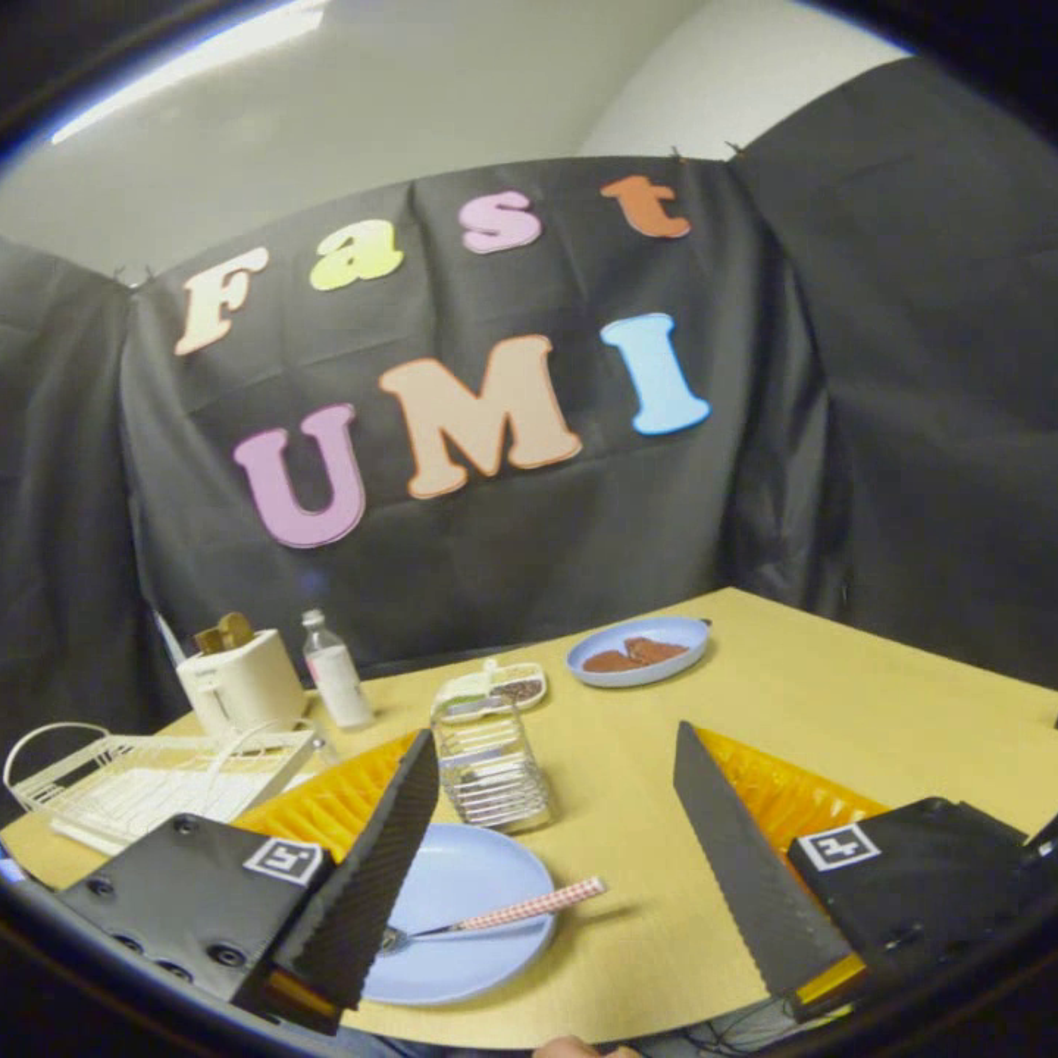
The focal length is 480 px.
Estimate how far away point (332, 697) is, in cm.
56.8
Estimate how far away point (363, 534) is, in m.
0.964
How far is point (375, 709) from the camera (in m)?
0.644
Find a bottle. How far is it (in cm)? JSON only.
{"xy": [329, 659], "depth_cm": 57.2}
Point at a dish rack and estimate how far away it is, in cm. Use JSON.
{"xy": [231, 766], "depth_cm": 45.8}
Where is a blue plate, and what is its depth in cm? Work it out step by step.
Position in the image: (675, 629)
Endpoints: (569, 669), (707, 635)
Apparent span = sqrt((707 - 569)**2 + (669 - 635)**2) = 142 px
Actual span ~ 19.0 cm
Distance from the camera = focal length * actual span / apparent span = 480 * 19.0 / 142 = 64.2 cm
